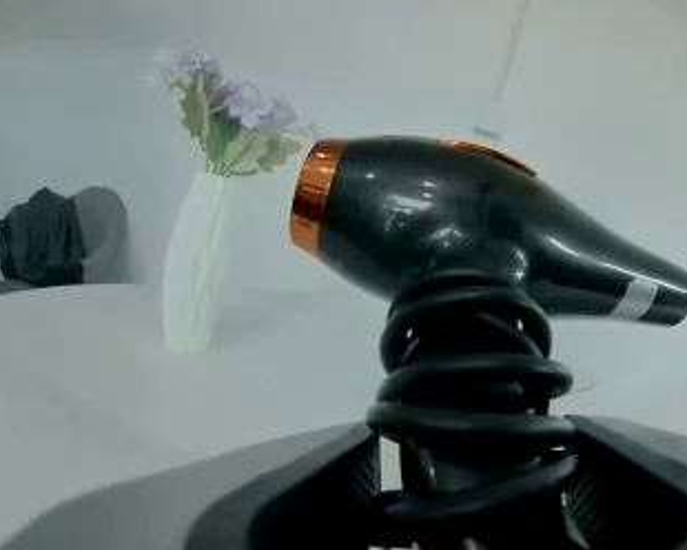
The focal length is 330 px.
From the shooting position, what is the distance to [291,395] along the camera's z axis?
39.7cm

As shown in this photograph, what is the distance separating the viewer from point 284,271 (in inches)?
41.19

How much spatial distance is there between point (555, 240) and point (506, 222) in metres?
0.021

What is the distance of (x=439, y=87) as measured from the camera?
87.9cm

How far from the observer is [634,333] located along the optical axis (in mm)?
832

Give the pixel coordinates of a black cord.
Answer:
[468, 384]

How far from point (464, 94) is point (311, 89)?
459 millimetres

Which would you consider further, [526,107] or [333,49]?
[333,49]

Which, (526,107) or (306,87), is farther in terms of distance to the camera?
(306,87)

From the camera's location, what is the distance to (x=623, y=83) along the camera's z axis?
73.2cm

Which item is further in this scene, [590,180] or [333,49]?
[333,49]

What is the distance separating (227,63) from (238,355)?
985 millimetres

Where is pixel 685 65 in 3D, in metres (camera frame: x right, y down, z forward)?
(1.158, -0.789, 0.651)

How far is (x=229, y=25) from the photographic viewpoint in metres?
0.996

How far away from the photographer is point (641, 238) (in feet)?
2.580

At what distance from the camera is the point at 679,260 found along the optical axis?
75.9cm

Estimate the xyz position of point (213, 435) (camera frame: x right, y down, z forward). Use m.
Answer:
(-0.125, 0.145, 0.305)

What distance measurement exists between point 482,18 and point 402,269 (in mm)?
1116
